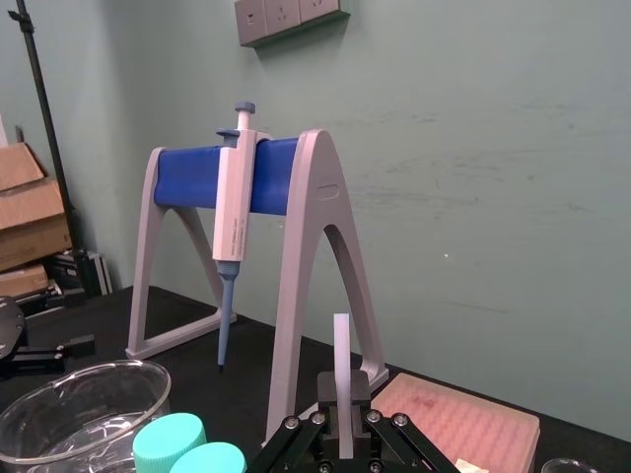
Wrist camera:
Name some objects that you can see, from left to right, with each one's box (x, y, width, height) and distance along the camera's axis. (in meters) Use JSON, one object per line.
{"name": "small clear container", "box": [0, 361, 171, 112], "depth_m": 0.268}
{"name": "cardboard box", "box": [0, 264, 48, 33], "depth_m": 1.471}
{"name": "cardboard box", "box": [0, 144, 71, 127], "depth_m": 1.530}
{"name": "pipette stand", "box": [127, 130, 261, 309], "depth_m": 0.314}
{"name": "turquoise cap", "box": [133, 413, 73, 60], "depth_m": 0.188}
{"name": "pipette", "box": [213, 102, 49, 270], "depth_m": 0.347}
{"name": "electrical socket panel", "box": [235, 0, 33, 45], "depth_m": 0.781}

